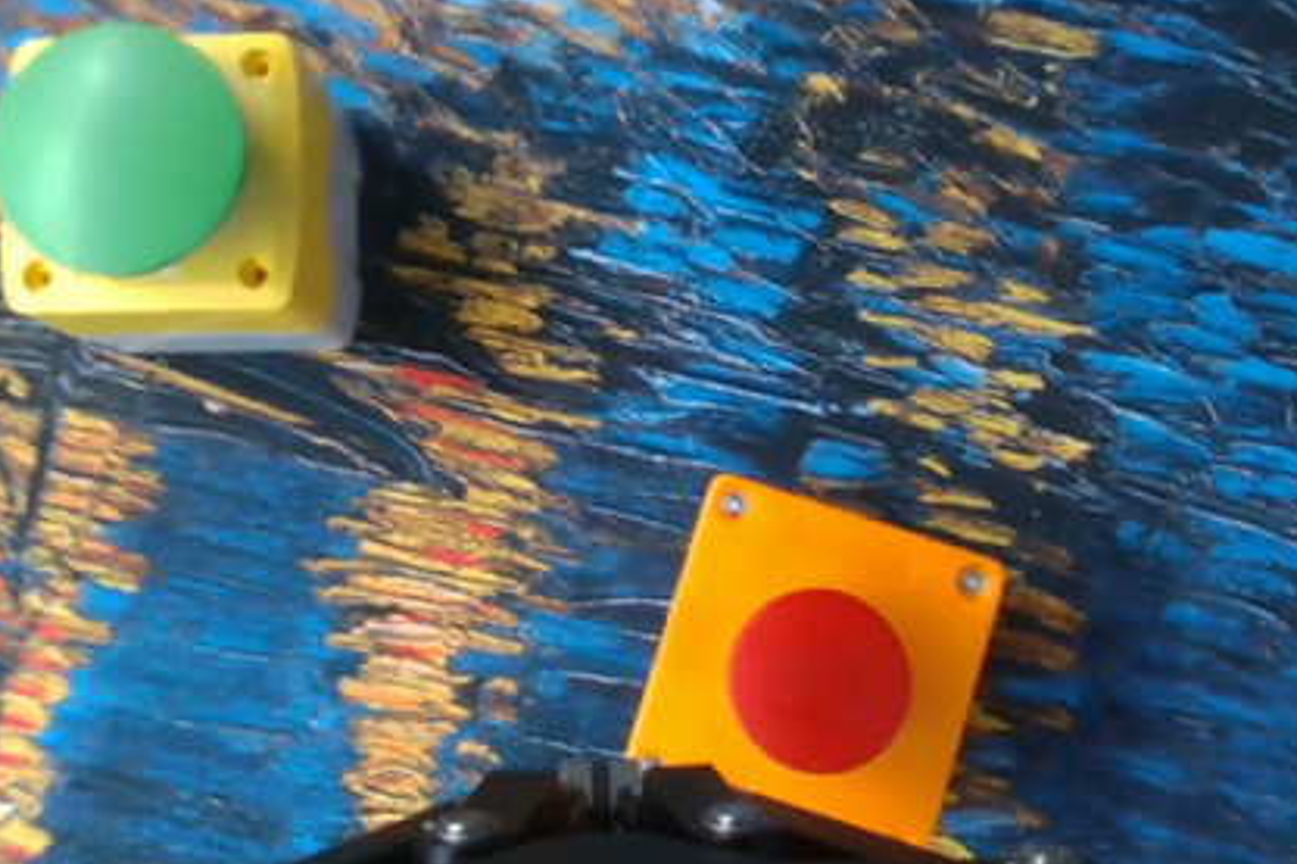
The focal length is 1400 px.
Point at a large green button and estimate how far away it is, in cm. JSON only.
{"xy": [113, 129], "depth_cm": 32.4}
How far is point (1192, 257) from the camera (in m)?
0.396
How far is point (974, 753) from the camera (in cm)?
38.3
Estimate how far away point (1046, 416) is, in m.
0.392
